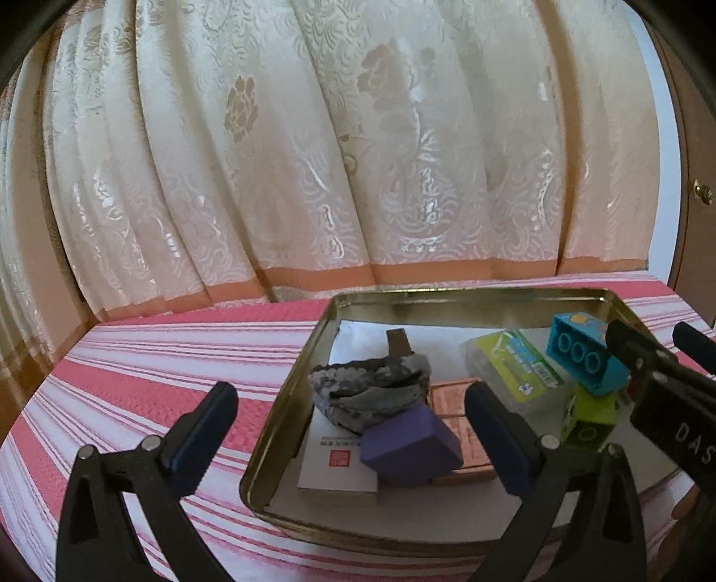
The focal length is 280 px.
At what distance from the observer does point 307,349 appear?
0.620 feet

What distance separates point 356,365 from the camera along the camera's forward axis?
0.500ft

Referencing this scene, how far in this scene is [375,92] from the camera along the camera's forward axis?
22.4 centimetres

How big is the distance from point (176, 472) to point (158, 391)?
0.807ft

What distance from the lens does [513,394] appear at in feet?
0.470

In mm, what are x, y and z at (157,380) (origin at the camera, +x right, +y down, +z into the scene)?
(-223, 86, 251)

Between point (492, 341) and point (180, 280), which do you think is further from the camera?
point (180, 280)

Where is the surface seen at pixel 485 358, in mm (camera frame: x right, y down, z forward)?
(97, 37, 177)

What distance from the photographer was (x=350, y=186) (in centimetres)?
28.9

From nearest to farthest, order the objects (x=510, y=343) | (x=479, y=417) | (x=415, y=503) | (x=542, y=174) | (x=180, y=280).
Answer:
(x=479, y=417) → (x=415, y=503) → (x=510, y=343) → (x=542, y=174) → (x=180, y=280)

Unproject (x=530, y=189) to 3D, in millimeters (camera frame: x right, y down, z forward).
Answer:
(221, -143, 259)

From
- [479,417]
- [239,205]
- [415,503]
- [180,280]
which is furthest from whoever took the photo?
[180,280]

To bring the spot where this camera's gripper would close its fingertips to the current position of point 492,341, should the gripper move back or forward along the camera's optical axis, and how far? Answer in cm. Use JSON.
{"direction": "forward", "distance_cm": 5.9}

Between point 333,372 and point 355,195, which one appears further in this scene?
point 355,195

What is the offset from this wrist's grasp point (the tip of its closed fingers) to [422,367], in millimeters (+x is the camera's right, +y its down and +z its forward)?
(41, -1, 17)

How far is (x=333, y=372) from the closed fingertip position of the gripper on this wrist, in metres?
0.020

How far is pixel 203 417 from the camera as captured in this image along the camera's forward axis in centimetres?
7.8

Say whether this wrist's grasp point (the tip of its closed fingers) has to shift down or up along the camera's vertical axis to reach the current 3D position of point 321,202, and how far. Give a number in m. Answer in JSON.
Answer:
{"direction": "up", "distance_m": 0.150}

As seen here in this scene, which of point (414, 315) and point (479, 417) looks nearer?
point (479, 417)

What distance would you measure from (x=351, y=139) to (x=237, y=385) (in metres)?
0.285

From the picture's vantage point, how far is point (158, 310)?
400 millimetres

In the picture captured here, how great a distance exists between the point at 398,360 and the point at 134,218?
0.403m

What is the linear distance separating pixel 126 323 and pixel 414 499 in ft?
1.812

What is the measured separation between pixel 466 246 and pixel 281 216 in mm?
230

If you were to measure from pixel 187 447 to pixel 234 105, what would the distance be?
1.178 ft

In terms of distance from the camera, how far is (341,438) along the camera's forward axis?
0.142 meters

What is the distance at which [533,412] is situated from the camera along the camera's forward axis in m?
0.142
